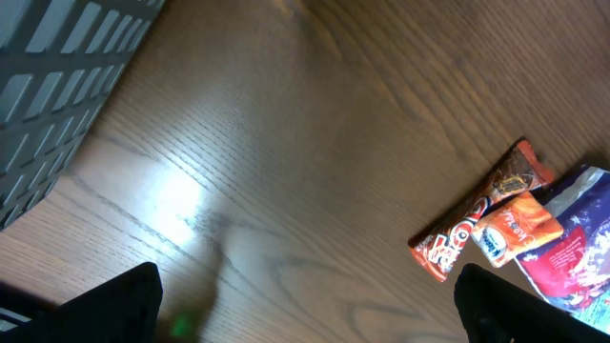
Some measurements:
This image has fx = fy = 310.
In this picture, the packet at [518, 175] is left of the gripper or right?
Right
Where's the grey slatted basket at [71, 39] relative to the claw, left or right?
Left
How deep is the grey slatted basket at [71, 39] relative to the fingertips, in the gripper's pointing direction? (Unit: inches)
3in
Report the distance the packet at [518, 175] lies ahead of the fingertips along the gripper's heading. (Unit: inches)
9in
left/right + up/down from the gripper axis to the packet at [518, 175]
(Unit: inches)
Right by 9in; down by 3in
